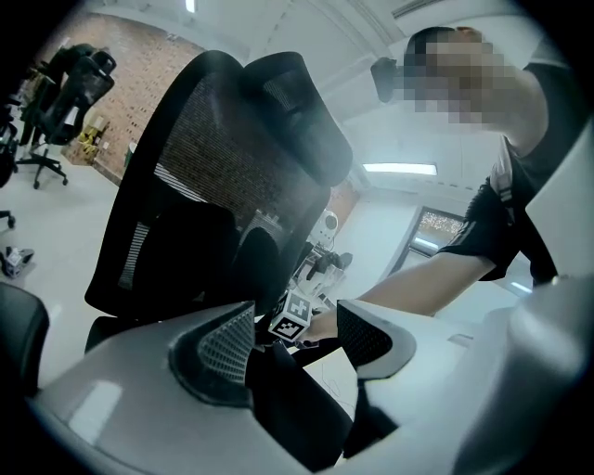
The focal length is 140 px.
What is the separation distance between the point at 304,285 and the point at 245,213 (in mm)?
2440

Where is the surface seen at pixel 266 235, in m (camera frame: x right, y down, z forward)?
(-0.075, 0.000, 0.338)

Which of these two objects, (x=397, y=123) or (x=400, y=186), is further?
(x=400, y=186)

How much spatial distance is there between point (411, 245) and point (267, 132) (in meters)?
2.937

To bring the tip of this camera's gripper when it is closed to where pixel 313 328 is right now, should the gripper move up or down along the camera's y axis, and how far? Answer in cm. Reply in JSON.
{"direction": "down", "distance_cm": 16.0}

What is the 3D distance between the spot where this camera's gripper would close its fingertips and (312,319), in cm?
23.7

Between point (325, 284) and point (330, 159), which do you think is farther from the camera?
point (325, 284)

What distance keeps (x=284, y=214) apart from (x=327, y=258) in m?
2.071

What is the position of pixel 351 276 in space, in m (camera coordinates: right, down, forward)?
(1.019, 0.794, 2.516)

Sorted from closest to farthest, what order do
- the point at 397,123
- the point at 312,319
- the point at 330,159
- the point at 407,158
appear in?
the point at 312,319 → the point at 330,159 → the point at 397,123 → the point at 407,158

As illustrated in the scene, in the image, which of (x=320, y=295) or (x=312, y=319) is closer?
(x=312, y=319)

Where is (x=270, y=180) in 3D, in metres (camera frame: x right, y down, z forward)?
(-0.061, -0.125, 0.302)

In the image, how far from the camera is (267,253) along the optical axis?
354 mm

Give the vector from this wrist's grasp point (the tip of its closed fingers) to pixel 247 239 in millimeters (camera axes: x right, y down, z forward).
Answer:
(-120, -43, 191)

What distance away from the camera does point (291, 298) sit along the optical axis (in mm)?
297

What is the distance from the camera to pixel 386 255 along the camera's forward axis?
2.213m

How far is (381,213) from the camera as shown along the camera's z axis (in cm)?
258.9

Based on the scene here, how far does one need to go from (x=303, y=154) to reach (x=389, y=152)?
8.566ft

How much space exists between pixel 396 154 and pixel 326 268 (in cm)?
234.4

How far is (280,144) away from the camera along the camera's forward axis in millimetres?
289

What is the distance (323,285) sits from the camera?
240.3 cm

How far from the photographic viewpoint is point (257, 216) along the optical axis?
30.7 centimetres

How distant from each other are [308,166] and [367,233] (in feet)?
8.838

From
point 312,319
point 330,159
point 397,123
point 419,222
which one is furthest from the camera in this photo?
point 419,222

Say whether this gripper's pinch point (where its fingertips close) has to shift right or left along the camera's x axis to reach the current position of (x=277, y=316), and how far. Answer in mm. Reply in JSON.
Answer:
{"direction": "left", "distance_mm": 52}

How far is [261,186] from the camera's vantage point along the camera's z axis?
0.956 feet

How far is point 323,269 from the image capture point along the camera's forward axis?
231.2 centimetres
